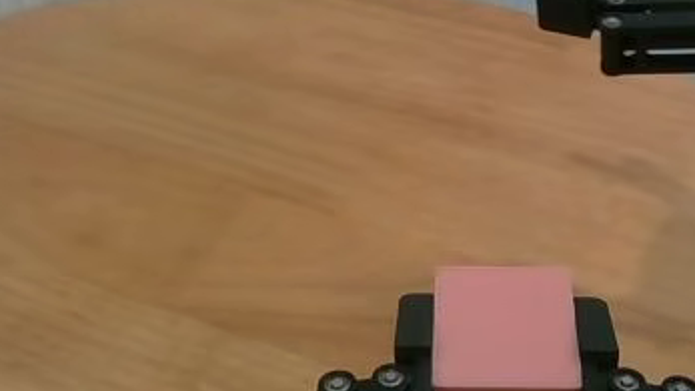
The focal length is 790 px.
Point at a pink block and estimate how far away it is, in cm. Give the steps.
Location: (505, 345)
Endpoints: (433, 360), (577, 360)
Span in the image = 577 - 433 = 144 px
Physical span ≈ 2.9 cm
Depth = focal length * physical span / span in the image = 790 * 2.9 / 144 = 15.9 cm
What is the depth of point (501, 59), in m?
0.482
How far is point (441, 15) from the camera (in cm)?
52.0
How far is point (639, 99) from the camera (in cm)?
46.0
